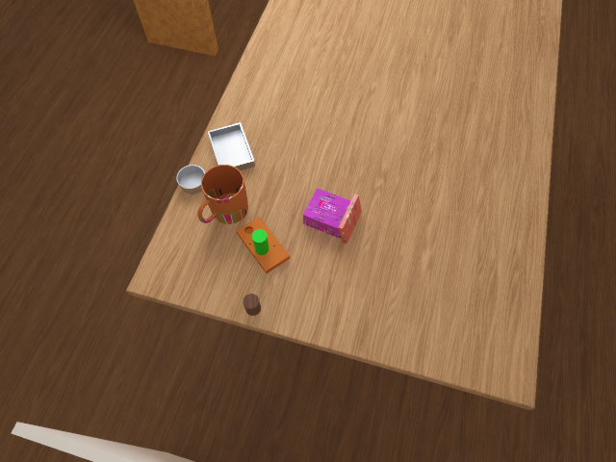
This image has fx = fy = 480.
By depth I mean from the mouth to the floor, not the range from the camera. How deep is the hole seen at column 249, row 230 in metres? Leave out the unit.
0.010
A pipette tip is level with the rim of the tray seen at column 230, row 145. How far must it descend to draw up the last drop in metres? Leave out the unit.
0.022
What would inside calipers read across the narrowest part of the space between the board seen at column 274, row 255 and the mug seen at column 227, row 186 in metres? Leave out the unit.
0.025
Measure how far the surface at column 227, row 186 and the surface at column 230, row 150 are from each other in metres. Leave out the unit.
0.136
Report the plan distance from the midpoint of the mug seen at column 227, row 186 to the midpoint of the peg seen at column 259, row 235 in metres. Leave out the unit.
0.149
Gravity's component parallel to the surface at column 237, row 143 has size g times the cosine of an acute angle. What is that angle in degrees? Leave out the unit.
90
